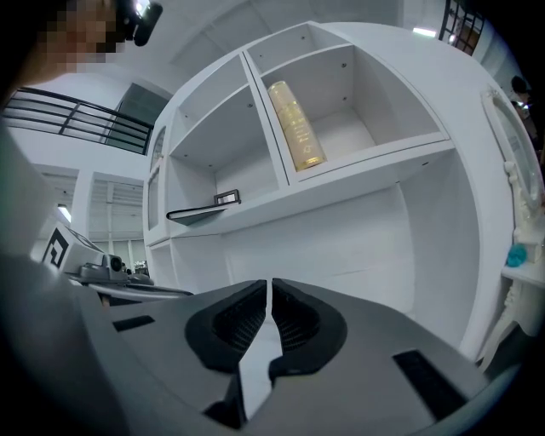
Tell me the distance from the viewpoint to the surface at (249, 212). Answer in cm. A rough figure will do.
25 centimeters.
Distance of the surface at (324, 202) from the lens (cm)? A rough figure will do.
The surface at (324, 202) sits about 32 centimeters away.
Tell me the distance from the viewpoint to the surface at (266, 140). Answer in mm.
Maybe 210 millimeters.
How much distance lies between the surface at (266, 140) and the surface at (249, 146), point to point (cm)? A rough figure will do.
Estimated: 33 centimeters.
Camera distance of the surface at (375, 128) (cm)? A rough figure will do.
It's roughly 28 centimeters from the lens.
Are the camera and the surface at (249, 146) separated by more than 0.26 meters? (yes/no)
Yes
